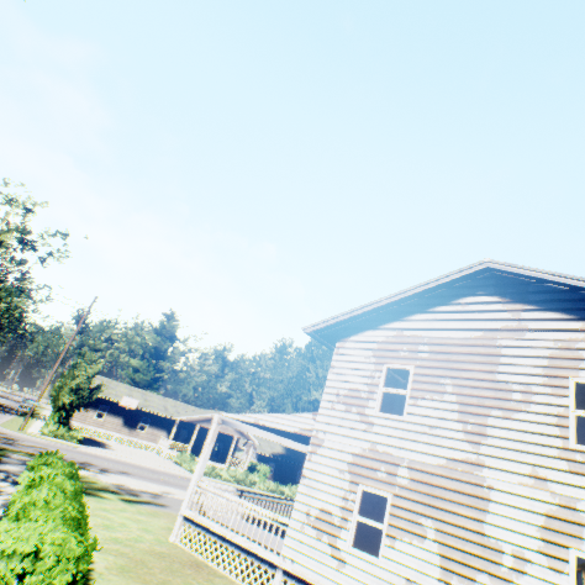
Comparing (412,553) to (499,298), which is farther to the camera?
(499,298)

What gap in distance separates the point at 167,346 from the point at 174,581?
2243 inches

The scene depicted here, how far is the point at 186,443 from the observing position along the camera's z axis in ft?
171

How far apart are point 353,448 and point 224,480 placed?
110 feet

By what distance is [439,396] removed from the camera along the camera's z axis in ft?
35.2

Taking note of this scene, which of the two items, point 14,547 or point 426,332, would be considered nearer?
point 14,547

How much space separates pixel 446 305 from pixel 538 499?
5480mm

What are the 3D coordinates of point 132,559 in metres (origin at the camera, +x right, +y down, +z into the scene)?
(-4.40, 7.48, 11.62)

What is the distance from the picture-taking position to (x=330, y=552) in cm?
1071

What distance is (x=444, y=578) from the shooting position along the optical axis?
8.76 metres

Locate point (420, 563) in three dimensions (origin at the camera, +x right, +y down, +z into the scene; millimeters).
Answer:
(3029, 6364, 9209)

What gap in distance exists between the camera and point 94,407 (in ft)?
159

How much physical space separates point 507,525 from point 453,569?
159cm

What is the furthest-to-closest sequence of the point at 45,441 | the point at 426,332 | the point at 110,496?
1. the point at 45,441
2. the point at 110,496
3. the point at 426,332

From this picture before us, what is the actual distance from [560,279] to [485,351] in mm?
2643

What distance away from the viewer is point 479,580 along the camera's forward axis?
8333 millimetres

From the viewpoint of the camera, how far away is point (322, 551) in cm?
1086

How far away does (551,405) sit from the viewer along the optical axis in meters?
8.91

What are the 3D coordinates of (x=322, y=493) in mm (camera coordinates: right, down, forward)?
(936, 5877, 11651)

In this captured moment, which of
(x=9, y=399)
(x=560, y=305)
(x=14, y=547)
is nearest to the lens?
(x=14, y=547)

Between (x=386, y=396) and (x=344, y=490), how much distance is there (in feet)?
17.0

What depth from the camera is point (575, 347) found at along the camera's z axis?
9115 mm

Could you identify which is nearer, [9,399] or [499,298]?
[499,298]
